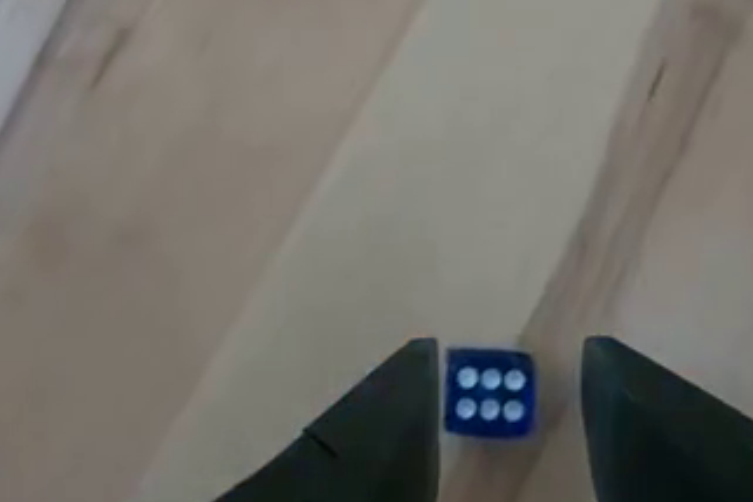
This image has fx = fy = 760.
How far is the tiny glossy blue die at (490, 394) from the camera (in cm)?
11.4
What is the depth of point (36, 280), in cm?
13.0
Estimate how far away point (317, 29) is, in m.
0.14
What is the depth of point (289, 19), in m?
0.14
